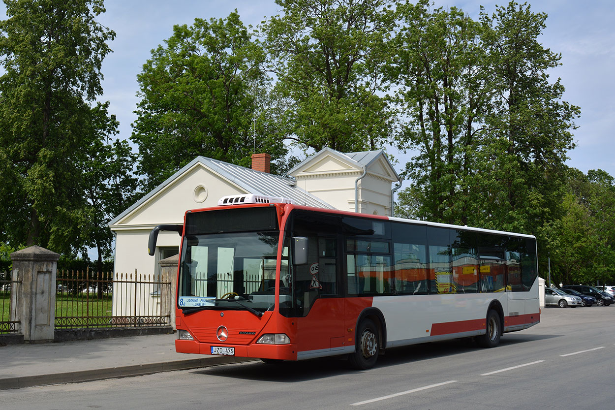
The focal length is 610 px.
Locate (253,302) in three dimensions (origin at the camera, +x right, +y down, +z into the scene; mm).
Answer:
(-931, 1669, 10398)

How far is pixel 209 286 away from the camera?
1100 centimetres

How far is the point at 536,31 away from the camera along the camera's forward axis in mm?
40844

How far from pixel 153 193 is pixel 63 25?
49.2ft

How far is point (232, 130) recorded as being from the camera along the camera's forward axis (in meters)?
44.7

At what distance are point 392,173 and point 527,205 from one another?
1130 centimetres

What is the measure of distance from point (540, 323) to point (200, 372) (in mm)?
20720

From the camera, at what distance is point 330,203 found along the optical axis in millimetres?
30672

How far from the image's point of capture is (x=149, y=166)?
44219 millimetres

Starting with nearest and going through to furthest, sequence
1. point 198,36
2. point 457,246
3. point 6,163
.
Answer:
1. point 457,246
2. point 6,163
3. point 198,36

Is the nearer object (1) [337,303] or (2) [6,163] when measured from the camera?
(1) [337,303]

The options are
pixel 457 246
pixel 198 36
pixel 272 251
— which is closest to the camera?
pixel 272 251

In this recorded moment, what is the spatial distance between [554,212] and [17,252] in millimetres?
36104

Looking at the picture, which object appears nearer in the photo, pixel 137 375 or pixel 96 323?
pixel 137 375

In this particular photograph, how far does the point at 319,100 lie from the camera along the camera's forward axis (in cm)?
3897

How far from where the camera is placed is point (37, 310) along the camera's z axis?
45.5 ft

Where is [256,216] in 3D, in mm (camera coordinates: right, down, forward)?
(-907, 210, 10805)

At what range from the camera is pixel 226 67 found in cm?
4469

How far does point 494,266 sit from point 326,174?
15319 mm

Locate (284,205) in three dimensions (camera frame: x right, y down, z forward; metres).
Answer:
(-0.41, 0.01, 10.62)

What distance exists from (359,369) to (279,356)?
7.92 ft

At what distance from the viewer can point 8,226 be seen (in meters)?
37.0
